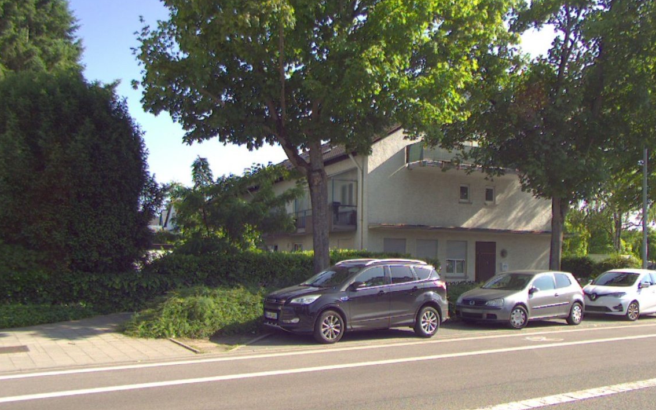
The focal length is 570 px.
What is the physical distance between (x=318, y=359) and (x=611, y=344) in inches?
224

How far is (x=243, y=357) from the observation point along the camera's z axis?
29.3 ft

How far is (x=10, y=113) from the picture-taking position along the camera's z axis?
553 inches

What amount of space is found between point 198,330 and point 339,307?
3.01m

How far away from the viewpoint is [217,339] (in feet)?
35.7

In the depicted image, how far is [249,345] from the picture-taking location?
34.4 ft

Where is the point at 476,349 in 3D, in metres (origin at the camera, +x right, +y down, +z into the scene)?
(2.59, 2.42, 9.96)

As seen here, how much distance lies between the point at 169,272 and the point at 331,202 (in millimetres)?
12279

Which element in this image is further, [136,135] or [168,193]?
[168,193]

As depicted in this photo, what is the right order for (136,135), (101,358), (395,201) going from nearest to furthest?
(101,358) < (136,135) < (395,201)

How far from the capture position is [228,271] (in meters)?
17.2

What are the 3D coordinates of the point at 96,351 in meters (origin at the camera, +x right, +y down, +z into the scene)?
(-3.93, 2.39, 9.29)

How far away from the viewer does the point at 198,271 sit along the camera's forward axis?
16816 millimetres

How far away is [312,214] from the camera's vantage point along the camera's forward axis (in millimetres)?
15382

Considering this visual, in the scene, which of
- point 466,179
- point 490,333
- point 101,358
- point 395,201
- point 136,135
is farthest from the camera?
point 466,179

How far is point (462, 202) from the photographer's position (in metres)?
29.1

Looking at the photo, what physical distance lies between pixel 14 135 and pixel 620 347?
45.7 ft

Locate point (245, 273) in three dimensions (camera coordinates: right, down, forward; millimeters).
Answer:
(-2622, 2092, 17800)

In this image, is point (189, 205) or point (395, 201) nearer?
point (189, 205)

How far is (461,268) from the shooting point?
94.9ft

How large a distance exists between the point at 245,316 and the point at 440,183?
17818 mm

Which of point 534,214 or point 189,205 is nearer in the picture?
point 189,205

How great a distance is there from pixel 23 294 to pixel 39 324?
262 cm
